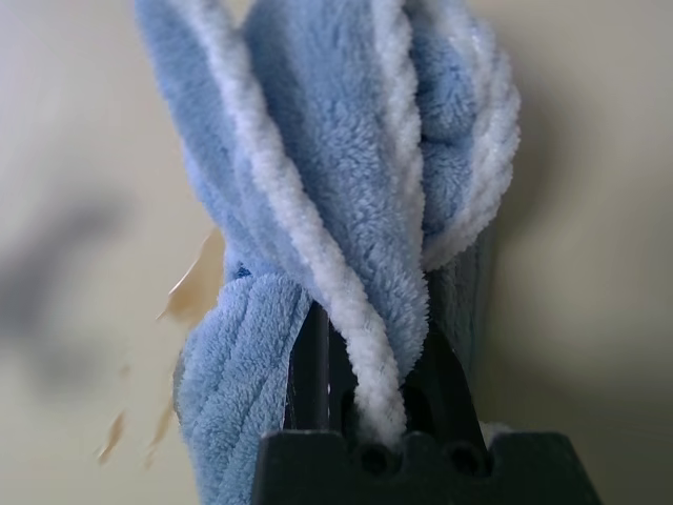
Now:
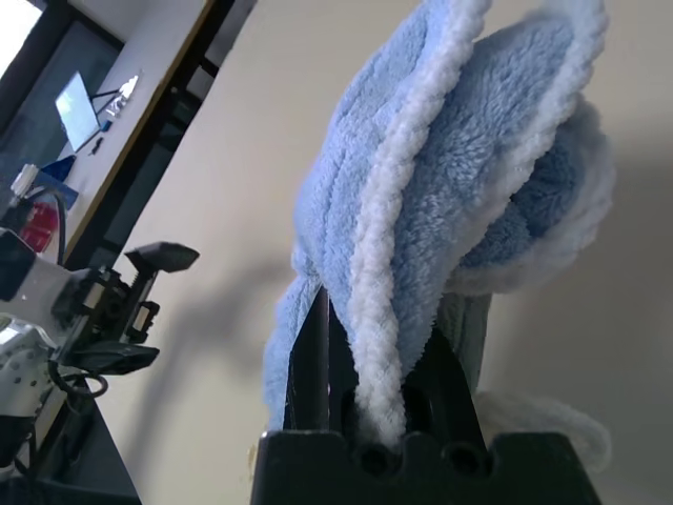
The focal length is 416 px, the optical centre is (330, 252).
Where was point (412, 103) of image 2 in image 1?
moved
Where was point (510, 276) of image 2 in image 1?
moved
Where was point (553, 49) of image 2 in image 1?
moved
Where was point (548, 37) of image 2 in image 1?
moved
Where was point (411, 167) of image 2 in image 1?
moved
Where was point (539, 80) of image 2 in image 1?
moved
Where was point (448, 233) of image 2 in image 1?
moved
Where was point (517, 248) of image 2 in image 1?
moved
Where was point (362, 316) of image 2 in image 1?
moved
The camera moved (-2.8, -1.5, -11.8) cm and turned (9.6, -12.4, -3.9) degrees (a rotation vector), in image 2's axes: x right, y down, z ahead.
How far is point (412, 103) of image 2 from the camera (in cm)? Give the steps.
Match in image 1: it moved, so can't triangulate
Depth ≈ 7.7 cm
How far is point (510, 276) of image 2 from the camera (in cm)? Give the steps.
Match in image 1: it moved, so can't triangulate
Depth ≈ 10.0 cm
